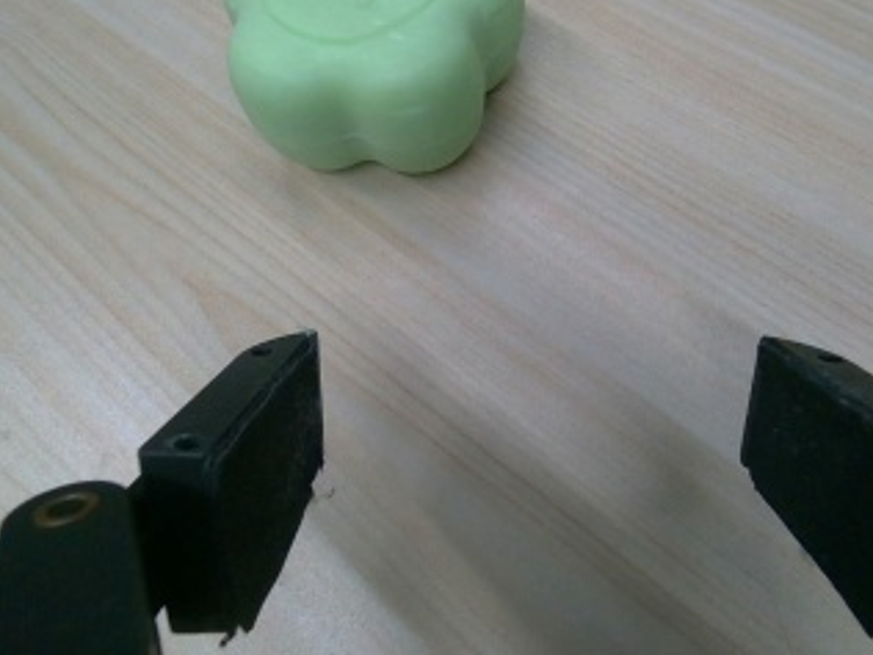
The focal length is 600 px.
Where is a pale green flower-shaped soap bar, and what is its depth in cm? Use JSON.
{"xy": [366, 67], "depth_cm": 11.3}
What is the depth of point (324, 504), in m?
0.12
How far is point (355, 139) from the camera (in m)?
0.13
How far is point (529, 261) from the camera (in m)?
0.14
